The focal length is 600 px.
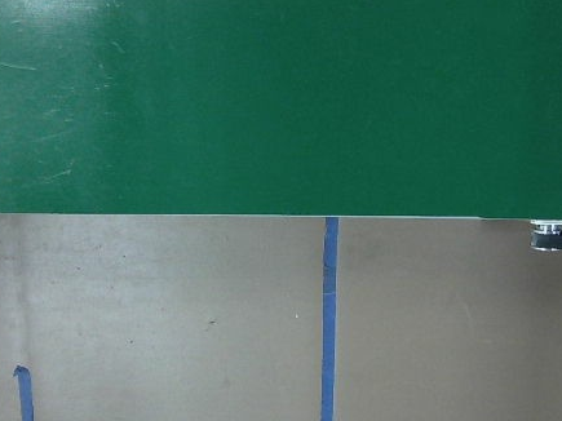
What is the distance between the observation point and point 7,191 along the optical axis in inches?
15.97

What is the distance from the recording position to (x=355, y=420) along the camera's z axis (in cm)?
49.1

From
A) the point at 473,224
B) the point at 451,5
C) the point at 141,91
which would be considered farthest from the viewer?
the point at 473,224

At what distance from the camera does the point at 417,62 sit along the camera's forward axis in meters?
0.371

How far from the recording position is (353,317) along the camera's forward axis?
1.563 ft

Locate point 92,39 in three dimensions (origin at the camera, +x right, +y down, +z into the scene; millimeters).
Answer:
(-115, -105, 387)

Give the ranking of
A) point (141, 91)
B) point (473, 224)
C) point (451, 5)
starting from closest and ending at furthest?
point (451, 5) → point (141, 91) → point (473, 224)

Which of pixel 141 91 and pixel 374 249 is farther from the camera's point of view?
pixel 374 249

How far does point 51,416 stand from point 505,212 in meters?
0.397

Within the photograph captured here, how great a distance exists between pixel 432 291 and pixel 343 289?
71 millimetres

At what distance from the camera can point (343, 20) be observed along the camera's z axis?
0.371 metres

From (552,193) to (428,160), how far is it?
84 millimetres

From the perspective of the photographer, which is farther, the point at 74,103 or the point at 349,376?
the point at 349,376

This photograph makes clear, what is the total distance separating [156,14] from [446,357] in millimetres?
332

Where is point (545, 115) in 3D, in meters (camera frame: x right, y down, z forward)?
(0.168, -0.061, 0.371)

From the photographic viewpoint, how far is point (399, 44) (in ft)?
1.215

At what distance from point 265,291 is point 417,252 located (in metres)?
0.124

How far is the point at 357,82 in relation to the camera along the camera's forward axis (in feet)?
1.234

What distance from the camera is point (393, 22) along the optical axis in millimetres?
368

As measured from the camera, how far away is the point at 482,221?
1.497 ft

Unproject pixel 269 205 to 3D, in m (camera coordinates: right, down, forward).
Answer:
(-0.007, -0.003, 0.393)

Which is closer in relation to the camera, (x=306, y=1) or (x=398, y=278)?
(x=306, y=1)

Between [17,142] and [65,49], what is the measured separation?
67 millimetres
